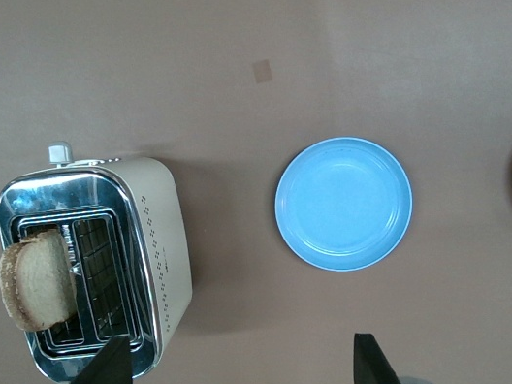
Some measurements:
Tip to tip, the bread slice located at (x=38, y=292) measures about 9.5 centimeters.
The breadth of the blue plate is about 19.8 centimeters.
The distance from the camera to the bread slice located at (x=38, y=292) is 37.8 centimeters.
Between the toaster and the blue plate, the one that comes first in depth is the toaster.
